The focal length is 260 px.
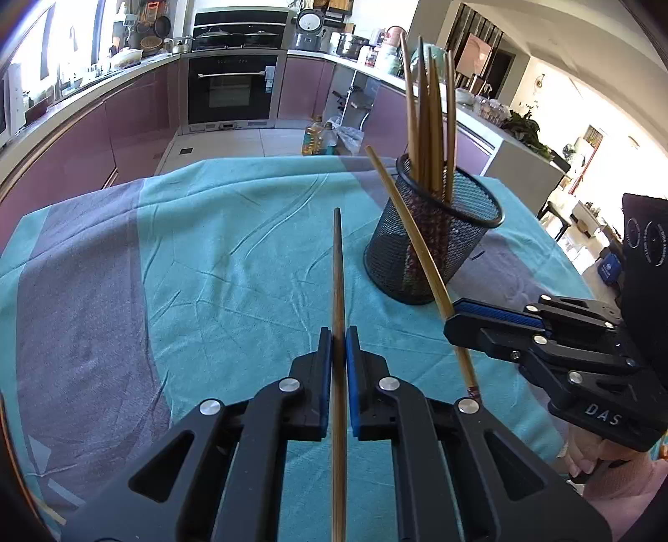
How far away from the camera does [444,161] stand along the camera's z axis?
182 millimetres

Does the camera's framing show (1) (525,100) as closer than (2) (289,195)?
No

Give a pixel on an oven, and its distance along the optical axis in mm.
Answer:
(232, 87), 1632 mm

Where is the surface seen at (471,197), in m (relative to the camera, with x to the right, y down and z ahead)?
(0.115, -0.061, 0.190)

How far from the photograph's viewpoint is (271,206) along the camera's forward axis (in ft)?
0.80

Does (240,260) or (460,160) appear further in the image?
(460,160)

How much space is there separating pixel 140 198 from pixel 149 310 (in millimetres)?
137

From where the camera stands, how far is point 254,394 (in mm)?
137

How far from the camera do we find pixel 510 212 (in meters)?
0.39

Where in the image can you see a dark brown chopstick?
[338, 267]

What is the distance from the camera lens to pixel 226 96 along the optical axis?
5.505ft

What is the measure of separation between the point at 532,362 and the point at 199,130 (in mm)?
2523

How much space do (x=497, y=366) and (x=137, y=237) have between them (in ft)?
1.11

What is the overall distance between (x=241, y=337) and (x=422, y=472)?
0.14m

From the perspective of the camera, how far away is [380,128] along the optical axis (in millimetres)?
1184

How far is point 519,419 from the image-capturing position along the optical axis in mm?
149

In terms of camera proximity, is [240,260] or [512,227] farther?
[512,227]

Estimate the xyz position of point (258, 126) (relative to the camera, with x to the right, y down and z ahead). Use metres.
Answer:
(-0.715, -1.313, 2.021)

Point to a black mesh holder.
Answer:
(434, 233)

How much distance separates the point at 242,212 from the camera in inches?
8.97
